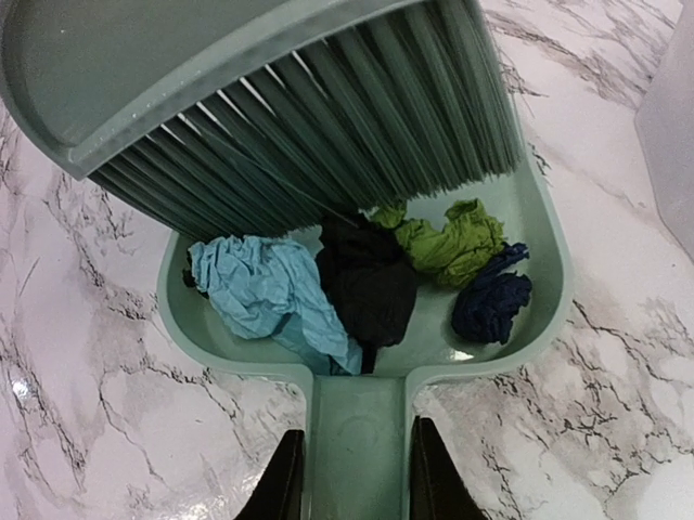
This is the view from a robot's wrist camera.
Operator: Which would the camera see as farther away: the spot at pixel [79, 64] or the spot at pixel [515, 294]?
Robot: the spot at pixel [515, 294]
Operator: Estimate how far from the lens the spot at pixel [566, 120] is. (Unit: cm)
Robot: 16.2 centimeters
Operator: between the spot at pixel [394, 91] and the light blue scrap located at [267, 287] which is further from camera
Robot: the light blue scrap located at [267, 287]
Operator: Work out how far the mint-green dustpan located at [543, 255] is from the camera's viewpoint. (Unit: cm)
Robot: 11.9 centimeters
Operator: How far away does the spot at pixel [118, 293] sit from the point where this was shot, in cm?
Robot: 16.3 centimeters
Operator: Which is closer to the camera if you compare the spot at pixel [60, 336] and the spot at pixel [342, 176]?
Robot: the spot at pixel [342, 176]
